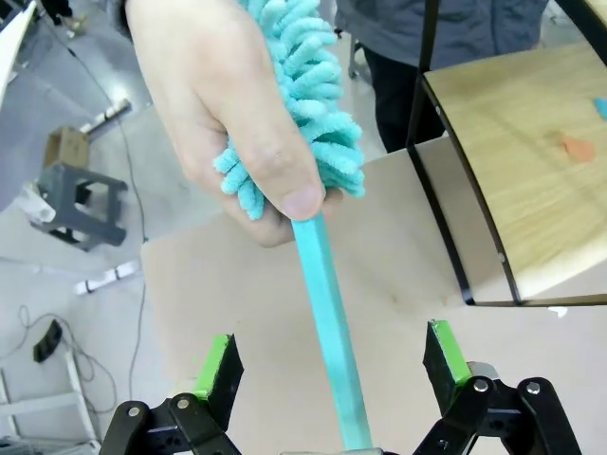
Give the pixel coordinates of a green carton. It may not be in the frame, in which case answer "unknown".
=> unknown
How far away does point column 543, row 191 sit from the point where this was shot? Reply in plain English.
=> Point column 543, row 191 has a depth from the camera of 22.0 centimeters.
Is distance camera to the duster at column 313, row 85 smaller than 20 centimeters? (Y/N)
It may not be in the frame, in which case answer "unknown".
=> Y
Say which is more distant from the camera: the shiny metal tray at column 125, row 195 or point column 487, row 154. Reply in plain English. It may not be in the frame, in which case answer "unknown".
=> unknown
